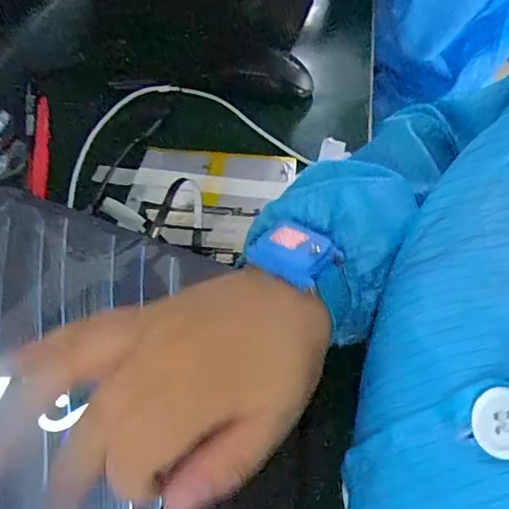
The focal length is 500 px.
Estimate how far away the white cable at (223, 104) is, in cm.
47.6
